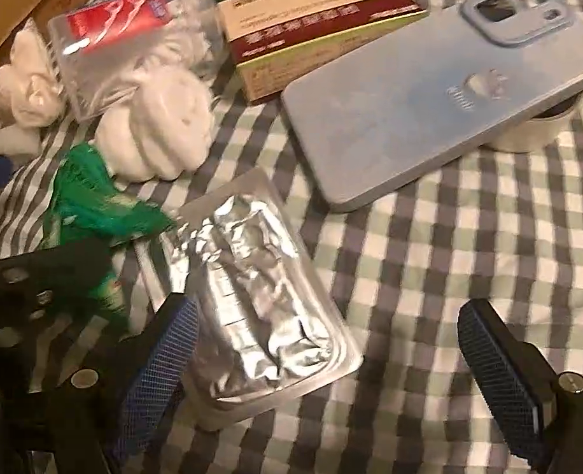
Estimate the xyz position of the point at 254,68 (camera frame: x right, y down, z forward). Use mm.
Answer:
(-19, -80, 175)

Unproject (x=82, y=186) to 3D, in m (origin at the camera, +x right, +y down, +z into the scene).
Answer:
(-0.092, -0.019, 0.153)

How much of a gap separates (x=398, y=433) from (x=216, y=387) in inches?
2.75

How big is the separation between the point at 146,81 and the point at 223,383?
0.431 feet

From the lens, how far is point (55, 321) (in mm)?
161

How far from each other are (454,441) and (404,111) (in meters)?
0.13

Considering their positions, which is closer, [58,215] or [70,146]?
[58,215]

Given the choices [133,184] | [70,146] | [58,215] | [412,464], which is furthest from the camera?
[70,146]

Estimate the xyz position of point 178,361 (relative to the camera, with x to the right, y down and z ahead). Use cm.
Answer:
(-3.2, 3.6, 10.4)

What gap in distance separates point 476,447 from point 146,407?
0.372ft

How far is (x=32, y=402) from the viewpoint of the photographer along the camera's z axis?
2.84 inches

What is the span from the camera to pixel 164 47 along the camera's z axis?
16.9 cm

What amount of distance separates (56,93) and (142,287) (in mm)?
171

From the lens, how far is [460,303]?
141 millimetres

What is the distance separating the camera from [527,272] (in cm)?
13.9

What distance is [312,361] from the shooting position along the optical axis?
14.2 centimetres

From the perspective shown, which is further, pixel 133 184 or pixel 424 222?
pixel 133 184

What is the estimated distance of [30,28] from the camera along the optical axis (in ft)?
0.68

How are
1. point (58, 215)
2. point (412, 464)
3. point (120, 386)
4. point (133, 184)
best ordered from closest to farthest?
point (120, 386), point (412, 464), point (58, 215), point (133, 184)

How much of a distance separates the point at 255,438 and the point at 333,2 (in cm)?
21.0

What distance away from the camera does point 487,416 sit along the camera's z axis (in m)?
0.12

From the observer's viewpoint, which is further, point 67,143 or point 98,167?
point 67,143

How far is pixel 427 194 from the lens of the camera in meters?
0.16
